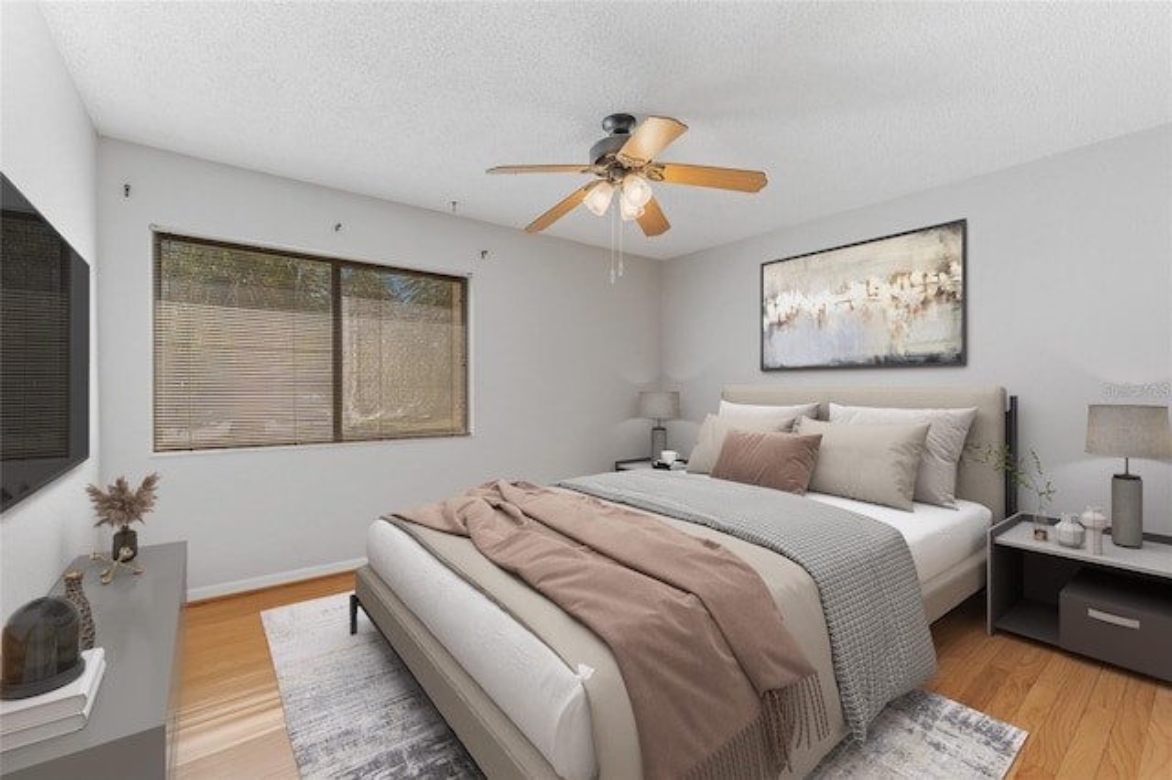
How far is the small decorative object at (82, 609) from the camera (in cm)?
155.5
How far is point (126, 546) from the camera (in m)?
2.170
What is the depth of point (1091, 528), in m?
2.346
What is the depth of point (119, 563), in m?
2.139
